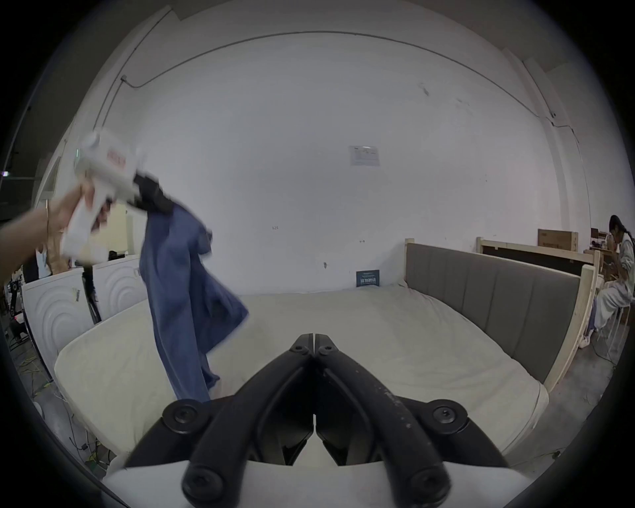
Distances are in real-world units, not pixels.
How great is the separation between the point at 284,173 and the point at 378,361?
1246 mm

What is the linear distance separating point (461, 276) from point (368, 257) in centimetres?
72.8

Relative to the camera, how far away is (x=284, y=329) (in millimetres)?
765

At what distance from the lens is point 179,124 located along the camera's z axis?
1136 millimetres

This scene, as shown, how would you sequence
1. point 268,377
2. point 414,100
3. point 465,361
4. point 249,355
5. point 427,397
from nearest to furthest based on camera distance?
point 268,377 < point 427,397 < point 465,361 < point 249,355 < point 414,100

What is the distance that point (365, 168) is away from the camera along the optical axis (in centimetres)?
125.0

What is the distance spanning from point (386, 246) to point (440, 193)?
67.1 centimetres

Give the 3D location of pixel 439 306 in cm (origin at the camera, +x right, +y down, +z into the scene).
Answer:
(57.3, 24.6, 74.4)

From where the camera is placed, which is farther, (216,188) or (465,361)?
(216,188)

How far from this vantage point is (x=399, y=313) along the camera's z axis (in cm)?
81.6

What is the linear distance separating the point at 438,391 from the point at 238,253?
4.462 ft

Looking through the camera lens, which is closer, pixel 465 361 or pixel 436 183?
pixel 465 361

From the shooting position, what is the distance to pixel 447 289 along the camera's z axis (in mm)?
743

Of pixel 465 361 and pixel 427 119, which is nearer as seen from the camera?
pixel 465 361

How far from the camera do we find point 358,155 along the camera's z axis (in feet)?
4.057

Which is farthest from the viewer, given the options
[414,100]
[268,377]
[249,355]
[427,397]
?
[414,100]

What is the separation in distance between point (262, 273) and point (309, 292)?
14.46 inches

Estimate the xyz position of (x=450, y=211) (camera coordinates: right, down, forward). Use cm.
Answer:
(112.2, -36.2, 129.8)

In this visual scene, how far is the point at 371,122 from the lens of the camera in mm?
1199

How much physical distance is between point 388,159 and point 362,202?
0.412 metres

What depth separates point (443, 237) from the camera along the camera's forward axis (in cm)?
132.3

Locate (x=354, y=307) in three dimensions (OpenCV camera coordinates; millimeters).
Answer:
(193, 278, 957)

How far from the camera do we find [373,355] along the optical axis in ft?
1.802
